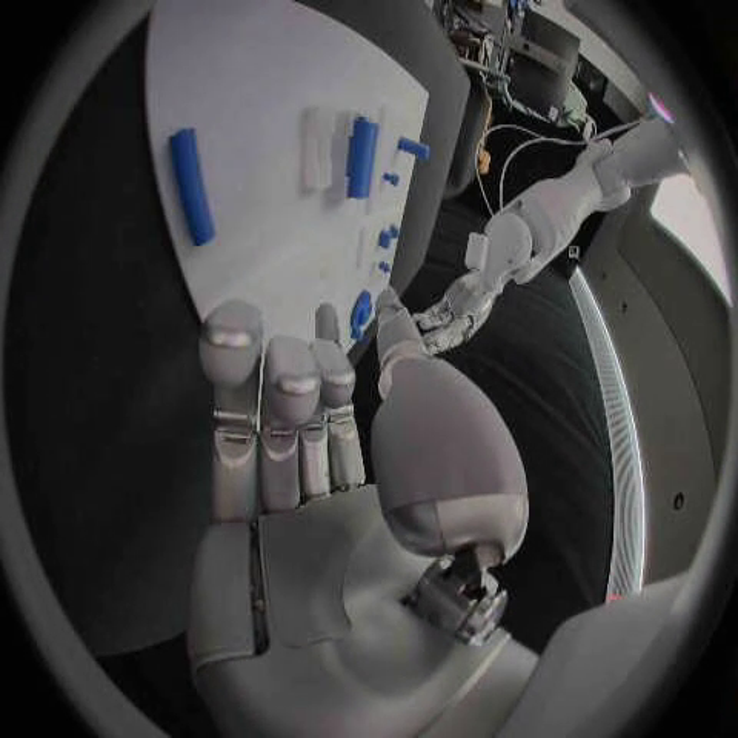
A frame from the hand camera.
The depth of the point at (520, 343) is 116.6 cm.
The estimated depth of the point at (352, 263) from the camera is 27.4 cm.
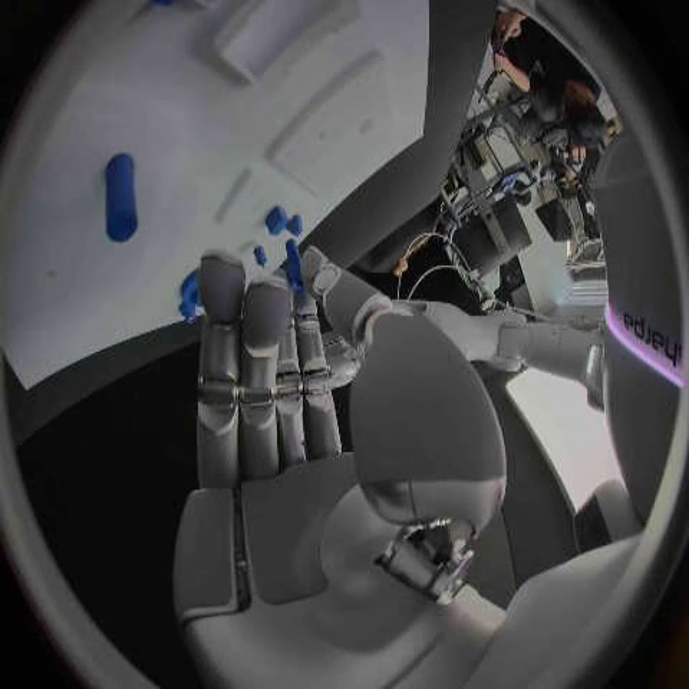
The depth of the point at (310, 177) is 17.5 cm.
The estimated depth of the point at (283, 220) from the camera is 18.0 cm.
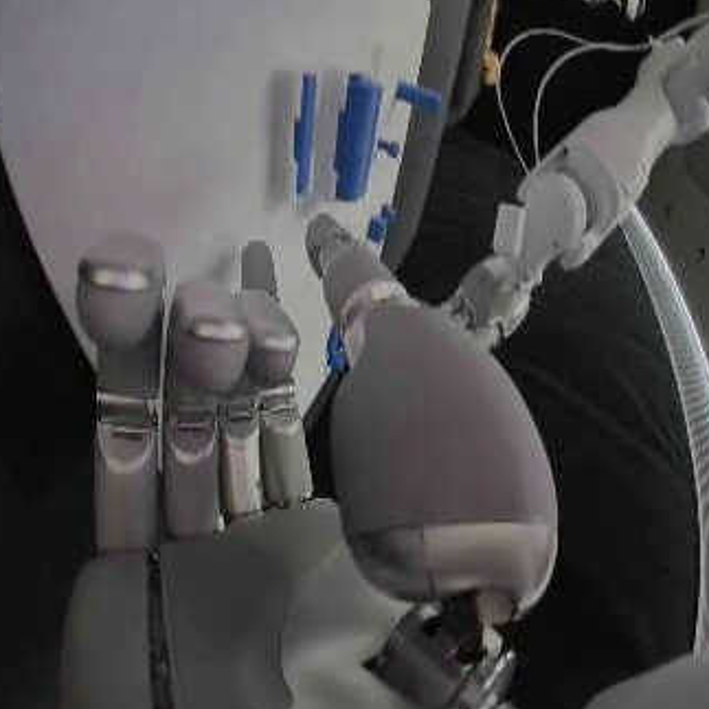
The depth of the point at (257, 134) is 11.2 cm.
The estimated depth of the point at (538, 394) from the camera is 104.7 cm.
